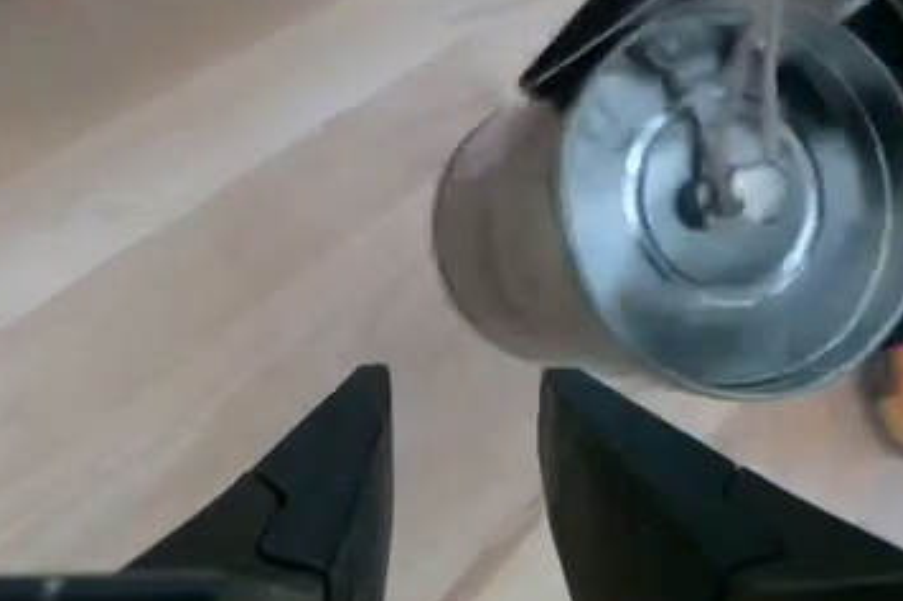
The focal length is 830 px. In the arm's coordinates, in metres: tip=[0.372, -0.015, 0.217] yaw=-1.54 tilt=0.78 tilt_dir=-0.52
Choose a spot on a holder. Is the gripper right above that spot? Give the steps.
Holder: at (680, 217)
Going straight down, the gripper lands at: (132, 460)
Offset right in the picture ≈ 0.063 m
Offset up in the picture ≈ 0.040 m
Picture right, in the arm's axes = (cos(yaw), sin(yaw)) = (cos(-1.54), sin(-1.54)) = (0.031, -1.000)
Picture up, in the arm's axes = (-sin(yaw), cos(yaw)) = (1.000, 0.031)
Move = offset right * picture right + offset up * picture up = 0.063 * (0.031, -1.000) + 0.040 * (1.000, 0.031) = (0.042, -0.062) m
Goal = tip + move = (0.372, -0.015) + (0.042, -0.062) = (0.414, -0.077) m
Distance to move = sqrt(0.042^2 + (-0.062)^2) = 0.075 m
Lined up (within 0.02 m)? 0.075 >= 0.02, so no
